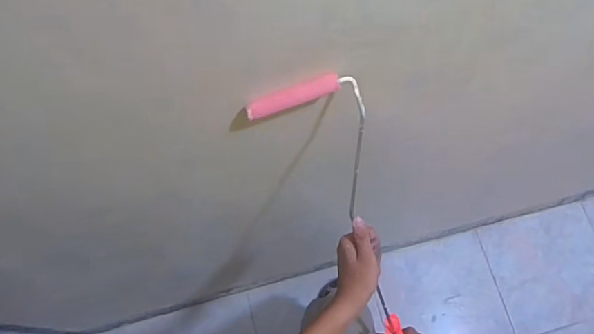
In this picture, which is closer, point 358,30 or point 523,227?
point 358,30

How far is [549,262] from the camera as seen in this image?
150.2 centimetres

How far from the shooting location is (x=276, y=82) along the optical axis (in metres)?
0.539

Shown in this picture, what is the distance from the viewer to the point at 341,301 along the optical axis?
0.610 metres

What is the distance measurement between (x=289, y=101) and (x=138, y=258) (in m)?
0.712

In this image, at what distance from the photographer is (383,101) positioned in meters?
0.552

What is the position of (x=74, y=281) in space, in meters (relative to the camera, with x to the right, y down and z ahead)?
(-0.485, 0.256, 1.086)

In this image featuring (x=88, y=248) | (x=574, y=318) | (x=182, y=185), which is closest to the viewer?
(x=182, y=185)

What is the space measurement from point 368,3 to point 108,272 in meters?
0.914

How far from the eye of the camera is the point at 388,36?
487 millimetres

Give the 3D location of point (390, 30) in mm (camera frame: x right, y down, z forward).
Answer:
(97, -140, 481)

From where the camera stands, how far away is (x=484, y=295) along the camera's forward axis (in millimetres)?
1477

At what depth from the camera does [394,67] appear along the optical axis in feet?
1.707

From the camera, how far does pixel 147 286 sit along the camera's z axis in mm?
1194

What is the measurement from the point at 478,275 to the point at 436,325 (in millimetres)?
219

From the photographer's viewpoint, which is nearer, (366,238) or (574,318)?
(366,238)

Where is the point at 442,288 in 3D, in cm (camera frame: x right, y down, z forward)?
(48.3, 40.4, 148.9)

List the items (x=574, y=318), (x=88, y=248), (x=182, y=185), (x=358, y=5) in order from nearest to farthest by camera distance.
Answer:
(x=358, y=5), (x=182, y=185), (x=88, y=248), (x=574, y=318)

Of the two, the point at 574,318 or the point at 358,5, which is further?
the point at 574,318

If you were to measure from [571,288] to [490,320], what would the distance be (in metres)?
0.304

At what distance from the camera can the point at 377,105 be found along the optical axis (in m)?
0.558

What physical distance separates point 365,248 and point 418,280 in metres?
0.971

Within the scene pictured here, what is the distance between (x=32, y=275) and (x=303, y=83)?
0.777 meters
